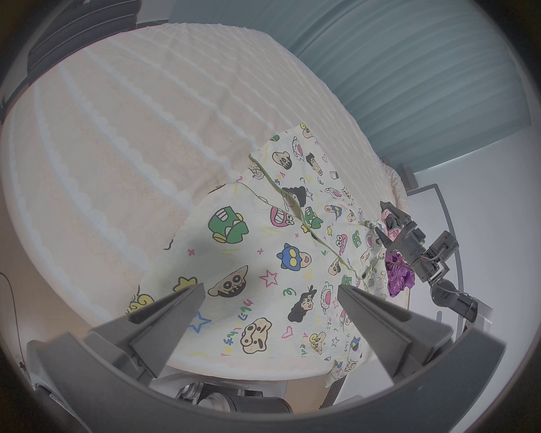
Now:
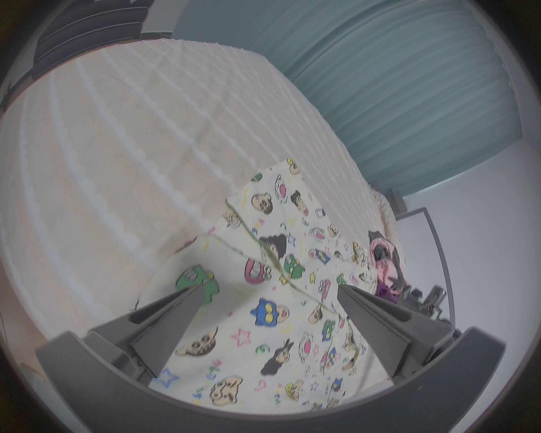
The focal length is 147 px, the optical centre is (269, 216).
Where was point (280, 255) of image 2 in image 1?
[301, 205]
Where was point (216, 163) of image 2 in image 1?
[238, 124]
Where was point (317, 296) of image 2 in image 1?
[335, 249]
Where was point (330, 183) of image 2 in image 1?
[342, 151]
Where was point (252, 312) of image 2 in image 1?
[278, 255]
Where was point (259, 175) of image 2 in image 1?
[277, 136]
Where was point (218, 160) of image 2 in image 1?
[239, 122]
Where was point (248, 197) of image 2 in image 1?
[269, 153]
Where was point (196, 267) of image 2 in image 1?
[227, 208]
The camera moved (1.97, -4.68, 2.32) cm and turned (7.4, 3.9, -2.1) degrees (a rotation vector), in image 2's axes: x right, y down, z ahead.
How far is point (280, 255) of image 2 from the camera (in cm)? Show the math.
Same point in image 1: (301, 205)
Lens distortion: small
Without the rotation = (301, 205) rotated by (-7.4, -3.9, 2.1) degrees = (291, 225)
Disparity in y = 225 - 255 = -30 px
Pixels from centre = 225 - 216 = 9 px
Depth = (focal length * move down - pixels from centre * move ahead) / disparity = (147 * (-4.68) - 9 * 2.32) / (-30) = (-687.96 - 20.88) / (-30) = -708.84 / (-30) = 23.6 cm
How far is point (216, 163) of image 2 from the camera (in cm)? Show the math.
Same point in image 1: (238, 124)
Lens distortion: too large to triangulate
Estimated depth: about 22.2 cm
